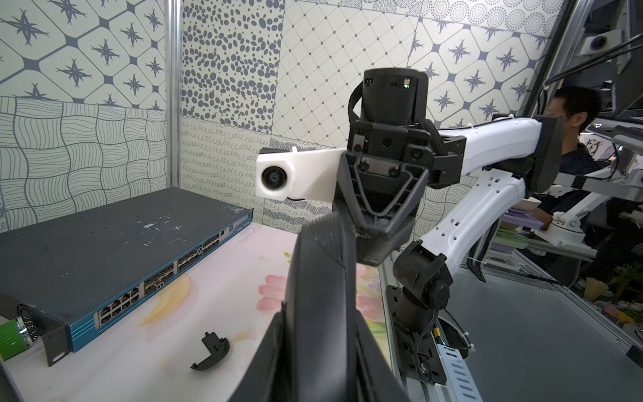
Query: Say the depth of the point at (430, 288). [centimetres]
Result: 37.3
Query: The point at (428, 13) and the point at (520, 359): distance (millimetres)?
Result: 747
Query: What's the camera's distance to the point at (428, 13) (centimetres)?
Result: 57.9
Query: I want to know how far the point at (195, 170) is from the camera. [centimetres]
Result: 81.3
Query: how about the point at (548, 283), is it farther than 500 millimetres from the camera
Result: Yes.
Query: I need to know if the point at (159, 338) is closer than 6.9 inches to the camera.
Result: No.
